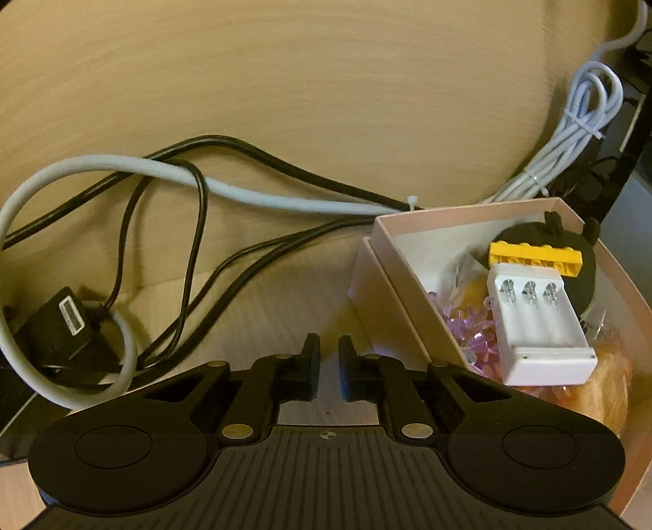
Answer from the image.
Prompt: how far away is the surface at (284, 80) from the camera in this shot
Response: Around 12.4 cm

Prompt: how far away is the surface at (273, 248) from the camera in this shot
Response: Around 21.3 cm

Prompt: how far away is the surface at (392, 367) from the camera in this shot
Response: Around 9.1 cm

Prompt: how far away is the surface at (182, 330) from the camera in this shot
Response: Around 17.5 cm

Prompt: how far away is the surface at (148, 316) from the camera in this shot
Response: Around 17.4 cm

